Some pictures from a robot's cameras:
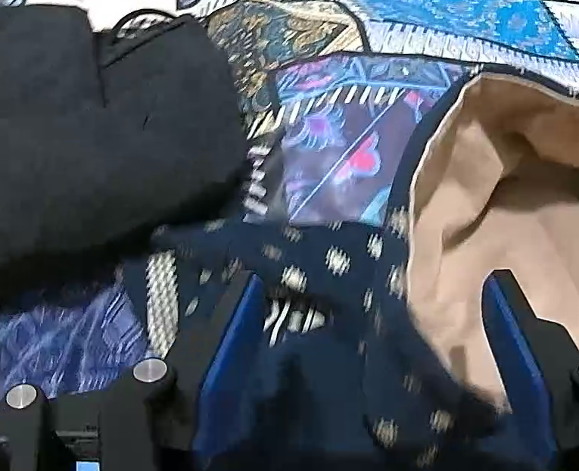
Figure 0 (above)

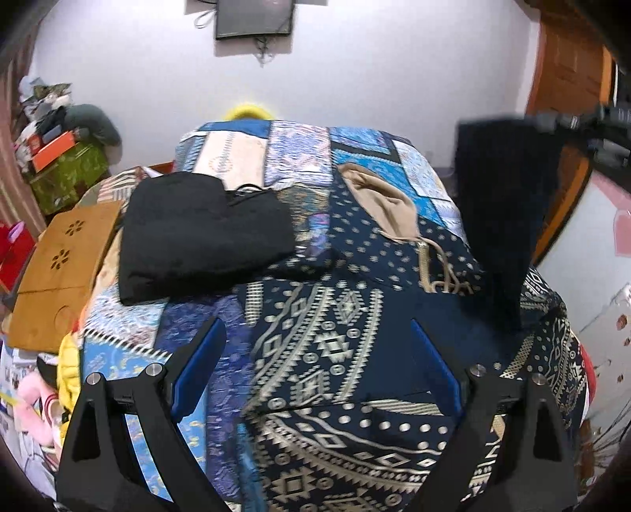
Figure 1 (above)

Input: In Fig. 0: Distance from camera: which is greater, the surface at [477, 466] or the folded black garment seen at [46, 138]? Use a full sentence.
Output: From the camera's viewpoint, the farther of the surface at [477, 466] and the folded black garment seen at [46, 138] is the folded black garment seen at [46, 138].
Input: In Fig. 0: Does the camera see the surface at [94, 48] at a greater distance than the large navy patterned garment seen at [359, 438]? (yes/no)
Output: Yes
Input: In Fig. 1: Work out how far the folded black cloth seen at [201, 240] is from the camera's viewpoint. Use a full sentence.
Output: The folded black cloth seen at [201, 240] sits 0.263 m from the camera.
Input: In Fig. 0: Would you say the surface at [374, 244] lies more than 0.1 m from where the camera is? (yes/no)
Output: Yes
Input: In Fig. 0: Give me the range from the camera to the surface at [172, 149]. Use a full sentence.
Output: Looking through the camera, the surface at [172, 149] is about 0.230 m away.
